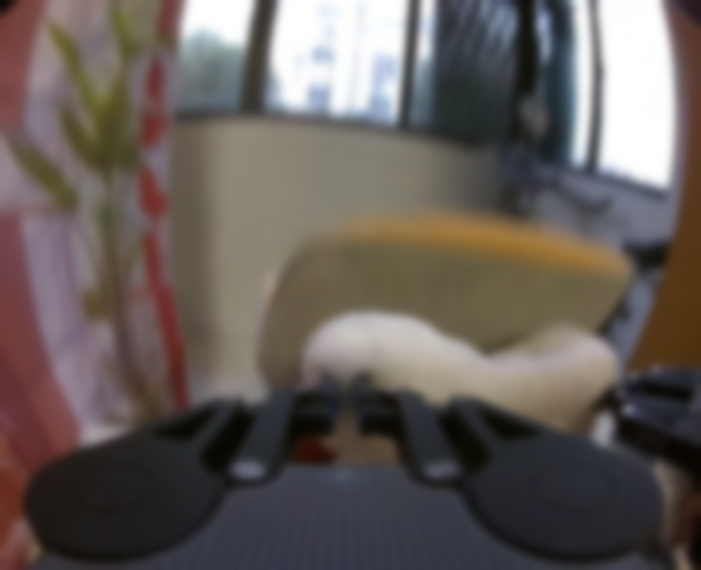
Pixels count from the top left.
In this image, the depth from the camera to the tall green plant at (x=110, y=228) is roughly sixteen inches.
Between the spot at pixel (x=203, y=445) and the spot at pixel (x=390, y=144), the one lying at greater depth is the spot at pixel (x=390, y=144).
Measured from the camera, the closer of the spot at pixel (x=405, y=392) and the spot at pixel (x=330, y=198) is the spot at pixel (x=405, y=392).
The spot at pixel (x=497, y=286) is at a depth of ten inches.
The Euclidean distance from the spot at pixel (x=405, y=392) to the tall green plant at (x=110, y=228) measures twenty inches.
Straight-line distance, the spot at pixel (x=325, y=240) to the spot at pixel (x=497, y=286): six inches.
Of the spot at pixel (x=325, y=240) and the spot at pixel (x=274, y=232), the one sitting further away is the spot at pixel (x=274, y=232).
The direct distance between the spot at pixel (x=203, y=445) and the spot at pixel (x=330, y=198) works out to fifty-eight inches.
